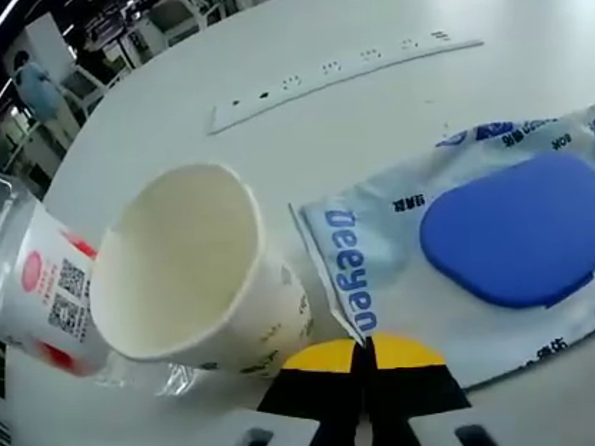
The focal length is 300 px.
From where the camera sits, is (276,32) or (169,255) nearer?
(169,255)

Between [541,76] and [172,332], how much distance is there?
31.2cm

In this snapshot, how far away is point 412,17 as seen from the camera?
30.2cm

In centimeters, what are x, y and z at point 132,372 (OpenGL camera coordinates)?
(-11.6, -9.8, -16.2)

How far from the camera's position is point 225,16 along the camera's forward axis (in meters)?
2.271

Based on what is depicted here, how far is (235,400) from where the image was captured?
13.1 centimetres

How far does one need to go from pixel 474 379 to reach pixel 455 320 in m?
0.027

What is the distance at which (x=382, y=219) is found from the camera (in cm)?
14.3

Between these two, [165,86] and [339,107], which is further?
[165,86]

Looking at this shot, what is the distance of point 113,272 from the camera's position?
9.5 centimetres

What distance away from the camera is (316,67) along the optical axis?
0.285 meters

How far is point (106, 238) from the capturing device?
100 millimetres

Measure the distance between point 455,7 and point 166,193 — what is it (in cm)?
42.8

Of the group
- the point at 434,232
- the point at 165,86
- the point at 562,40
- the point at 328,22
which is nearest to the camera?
the point at 434,232

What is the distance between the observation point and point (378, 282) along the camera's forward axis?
4.96 inches

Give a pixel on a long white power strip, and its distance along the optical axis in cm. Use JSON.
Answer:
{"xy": [341, 65], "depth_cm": 27.3}

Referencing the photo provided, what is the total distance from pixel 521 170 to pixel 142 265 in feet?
0.608

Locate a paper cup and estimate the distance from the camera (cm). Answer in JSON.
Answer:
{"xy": [190, 272], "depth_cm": 12.0}

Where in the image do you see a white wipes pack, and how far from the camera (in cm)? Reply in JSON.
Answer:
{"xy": [512, 243], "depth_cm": 10.9}

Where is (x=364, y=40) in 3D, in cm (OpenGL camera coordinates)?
(6.7, 20.8, -29.3)

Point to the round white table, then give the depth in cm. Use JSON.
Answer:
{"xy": [541, 50], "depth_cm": 19.1}

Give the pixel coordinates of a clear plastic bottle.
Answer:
[5, 258]
